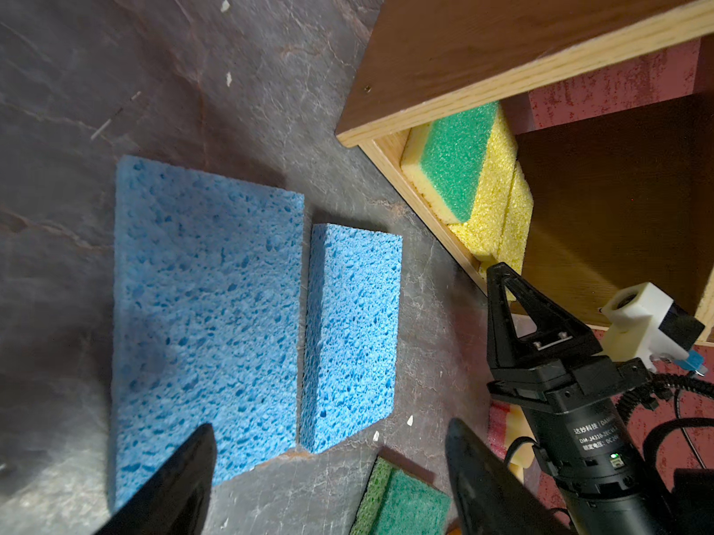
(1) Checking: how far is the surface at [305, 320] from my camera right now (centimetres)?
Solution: 17.2 cm
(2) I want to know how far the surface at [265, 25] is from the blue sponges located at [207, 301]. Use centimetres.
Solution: 12.9 cm
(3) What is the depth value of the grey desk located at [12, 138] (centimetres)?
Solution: 8.3 cm
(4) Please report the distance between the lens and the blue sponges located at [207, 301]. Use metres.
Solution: 0.115 m
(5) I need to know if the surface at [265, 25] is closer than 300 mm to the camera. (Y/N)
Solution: Y
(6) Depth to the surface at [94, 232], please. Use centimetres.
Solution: 9.9 cm
